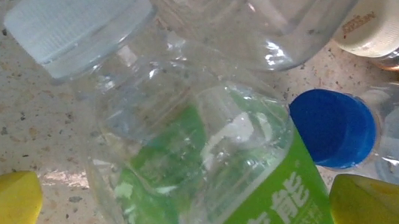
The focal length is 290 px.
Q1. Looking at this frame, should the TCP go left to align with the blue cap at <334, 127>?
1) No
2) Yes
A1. 1) No

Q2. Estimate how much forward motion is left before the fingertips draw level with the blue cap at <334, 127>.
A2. 0.023 metres

